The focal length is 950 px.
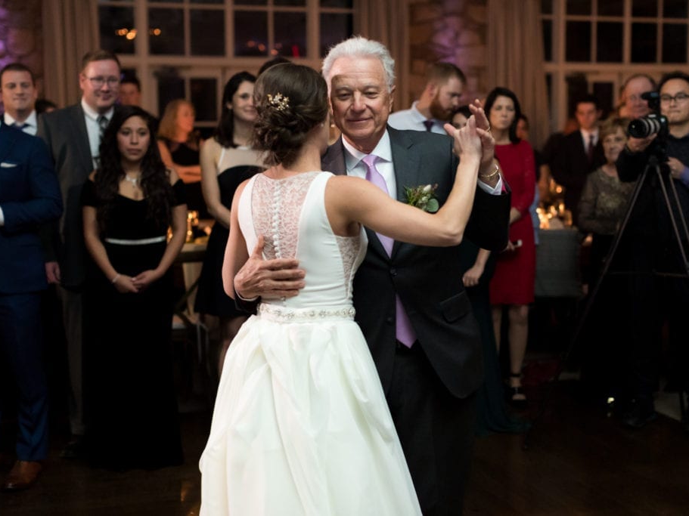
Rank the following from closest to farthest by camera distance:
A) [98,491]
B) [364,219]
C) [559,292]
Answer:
[364,219], [98,491], [559,292]

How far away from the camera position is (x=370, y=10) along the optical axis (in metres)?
9.33

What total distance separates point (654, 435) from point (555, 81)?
20.1ft

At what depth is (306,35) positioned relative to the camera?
959 cm

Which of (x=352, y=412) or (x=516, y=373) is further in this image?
(x=516, y=373)

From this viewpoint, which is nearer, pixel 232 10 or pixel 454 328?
pixel 454 328

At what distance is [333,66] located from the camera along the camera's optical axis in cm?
259

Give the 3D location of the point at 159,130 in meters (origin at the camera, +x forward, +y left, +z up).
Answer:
(7.37, 1.43, 0.99)

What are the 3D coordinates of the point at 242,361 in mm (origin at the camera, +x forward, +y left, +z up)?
(2343, 252, -255)

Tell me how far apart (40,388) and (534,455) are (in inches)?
88.7

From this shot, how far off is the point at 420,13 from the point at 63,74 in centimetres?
347

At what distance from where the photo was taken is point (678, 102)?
466 centimetres

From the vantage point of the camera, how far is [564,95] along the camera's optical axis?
10.1 meters

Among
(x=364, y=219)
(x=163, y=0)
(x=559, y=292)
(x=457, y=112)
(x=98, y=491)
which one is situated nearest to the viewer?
(x=364, y=219)

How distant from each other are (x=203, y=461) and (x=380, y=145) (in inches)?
38.3

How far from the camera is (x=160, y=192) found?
4330mm

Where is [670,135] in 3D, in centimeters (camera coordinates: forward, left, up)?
(476, -164, 62)

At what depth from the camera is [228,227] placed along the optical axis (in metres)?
4.52

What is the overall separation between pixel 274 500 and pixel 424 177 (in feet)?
3.10

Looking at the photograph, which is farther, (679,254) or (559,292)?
(559,292)

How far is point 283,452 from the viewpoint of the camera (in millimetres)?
2234

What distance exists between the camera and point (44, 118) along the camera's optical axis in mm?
4583

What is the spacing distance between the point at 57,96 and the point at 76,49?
463 millimetres
